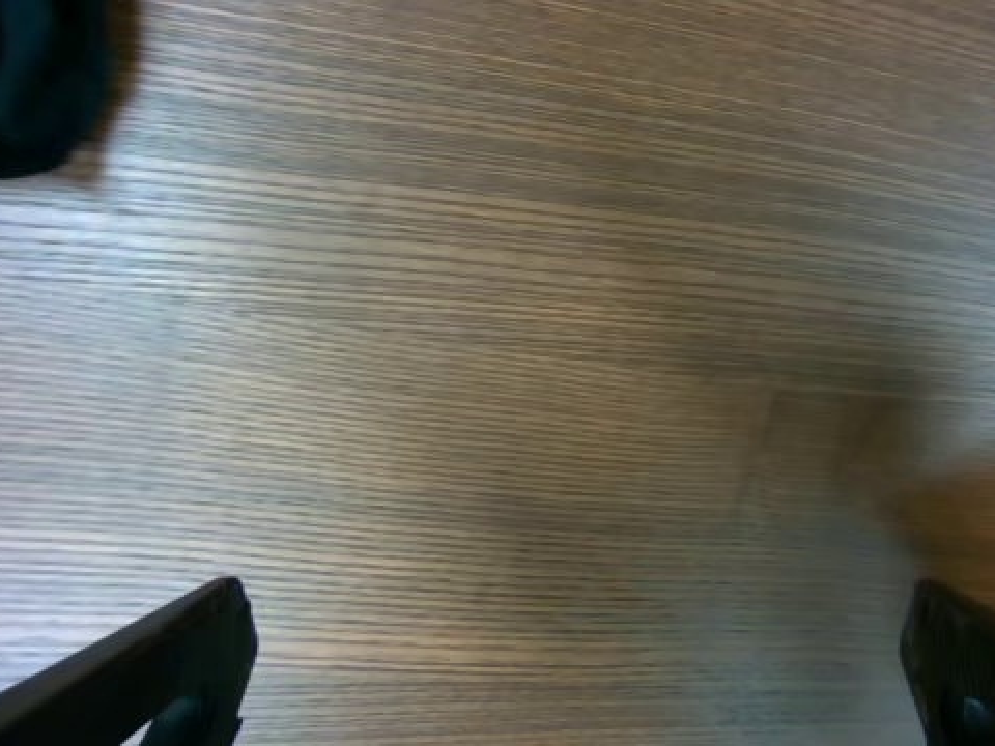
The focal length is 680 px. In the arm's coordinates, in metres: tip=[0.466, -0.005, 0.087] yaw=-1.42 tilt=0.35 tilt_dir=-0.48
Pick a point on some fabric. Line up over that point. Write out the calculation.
Fabric: at (13, 52)
Spot straight below the gripper: (506, 433)
Offset right in the picture ~ -0.100 m
Offset up in the picture ~ 0.088 m
Picture right, in the arm's axes = (cos(yaw), sin(yaw)) = (cos(-1.42), sin(-1.42)) = (0.150, -0.989)
Picture up, in the arm's axes = (-sin(yaw), cos(yaw)) = (0.989, 0.150)
Move = offset right * picture right + offset up * picture up = -0.100 * (0.150, -0.989) + 0.088 * (0.989, 0.150) = (0.072, 0.112) m
Target = tip + move = (0.466, -0.005) + (0.072, 0.112) = (0.538, 0.107) m
Length of the move = sqrt(0.072**2 + 0.112**2) = 0.133 m
Lined up to begin with (within 0.02 m)? 0.133 >= 0.02, so no
